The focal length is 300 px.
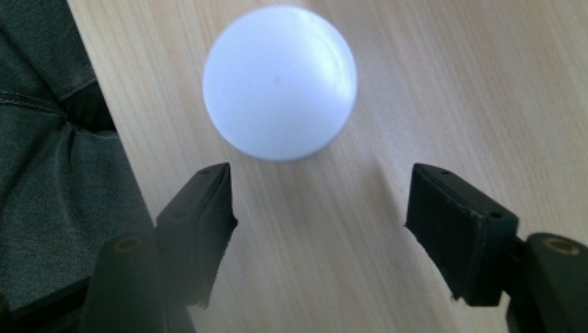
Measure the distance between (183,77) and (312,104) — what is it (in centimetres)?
8.4

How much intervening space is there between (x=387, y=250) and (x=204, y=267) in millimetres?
88

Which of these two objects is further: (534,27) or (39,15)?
(39,15)

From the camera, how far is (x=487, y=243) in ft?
0.215

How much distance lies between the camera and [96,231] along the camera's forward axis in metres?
0.203

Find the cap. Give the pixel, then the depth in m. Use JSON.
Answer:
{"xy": [279, 82], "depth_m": 0.077}

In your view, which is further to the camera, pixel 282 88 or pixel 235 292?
pixel 235 292

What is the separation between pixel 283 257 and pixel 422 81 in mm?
98

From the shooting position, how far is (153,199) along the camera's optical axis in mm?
139

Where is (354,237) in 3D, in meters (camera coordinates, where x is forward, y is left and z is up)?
(0.134, -0.027, -0.032)

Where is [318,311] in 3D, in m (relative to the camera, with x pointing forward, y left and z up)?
(0.136, -0.011, -0.066)

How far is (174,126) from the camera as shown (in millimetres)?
137

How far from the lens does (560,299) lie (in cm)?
4.9

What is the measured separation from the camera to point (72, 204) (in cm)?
20.8

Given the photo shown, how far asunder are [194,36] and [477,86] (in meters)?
0.125

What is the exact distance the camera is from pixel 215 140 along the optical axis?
13.7 cm

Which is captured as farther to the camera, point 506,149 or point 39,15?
point 39,15

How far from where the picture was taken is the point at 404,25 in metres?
0.128
